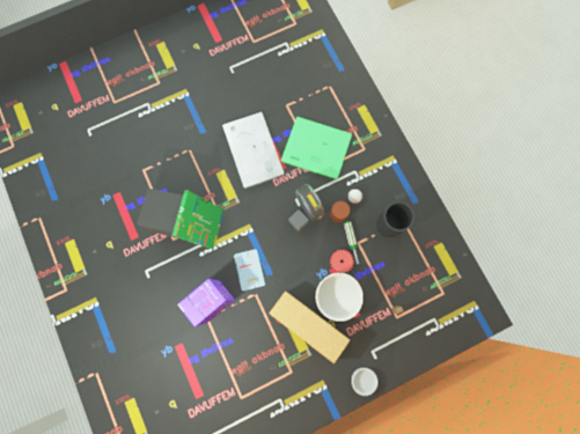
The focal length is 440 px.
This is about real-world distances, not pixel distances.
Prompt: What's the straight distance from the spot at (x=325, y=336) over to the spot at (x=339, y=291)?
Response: 119mm

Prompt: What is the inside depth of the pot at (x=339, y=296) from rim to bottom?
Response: 52mm

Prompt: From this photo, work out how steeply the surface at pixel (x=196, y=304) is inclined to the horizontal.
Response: 0 degrees

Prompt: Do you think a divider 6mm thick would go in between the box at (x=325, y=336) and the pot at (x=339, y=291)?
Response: yes

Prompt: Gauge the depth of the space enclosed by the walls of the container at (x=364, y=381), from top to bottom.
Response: 18mm

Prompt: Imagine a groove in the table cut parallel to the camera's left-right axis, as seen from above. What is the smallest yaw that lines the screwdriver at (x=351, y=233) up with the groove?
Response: 78 degrees

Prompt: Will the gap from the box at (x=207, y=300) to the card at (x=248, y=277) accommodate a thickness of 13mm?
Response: yes

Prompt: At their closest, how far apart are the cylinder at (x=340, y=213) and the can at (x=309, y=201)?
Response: 16mm

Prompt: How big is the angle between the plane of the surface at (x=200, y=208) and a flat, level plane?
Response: 71 degrees

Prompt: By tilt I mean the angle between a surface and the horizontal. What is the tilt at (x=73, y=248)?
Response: 0 degrees

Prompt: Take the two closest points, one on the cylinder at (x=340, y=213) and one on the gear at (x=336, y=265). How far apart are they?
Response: 67mm

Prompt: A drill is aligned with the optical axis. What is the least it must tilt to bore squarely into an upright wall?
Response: 79 degrees

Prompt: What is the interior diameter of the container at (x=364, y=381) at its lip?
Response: 49mm

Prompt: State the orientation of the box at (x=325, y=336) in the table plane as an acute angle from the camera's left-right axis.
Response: 37 degrees

